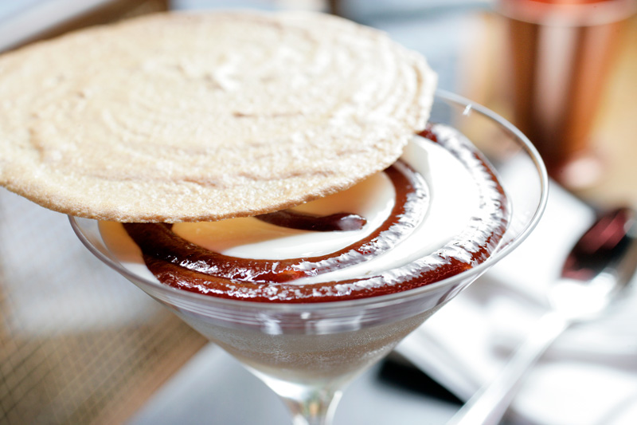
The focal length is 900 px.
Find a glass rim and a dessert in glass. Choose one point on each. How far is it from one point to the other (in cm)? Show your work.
Glass rim: pixel (366, 300), depth ≈ 19.0 cm
Dessert in glass: pixel (352, 278), depth ≈ 19.9 cm
Offset across the image ≈ 0.5 cm
Depth offset = 19.9 − 19.0 = 0.9 cm
Straight-line distance = √(offset across the image² + depth offset²) = √(0.5² + 0.9²) = 1.0 cm
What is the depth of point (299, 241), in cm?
21.3
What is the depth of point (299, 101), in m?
0.239
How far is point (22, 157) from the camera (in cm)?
21.7
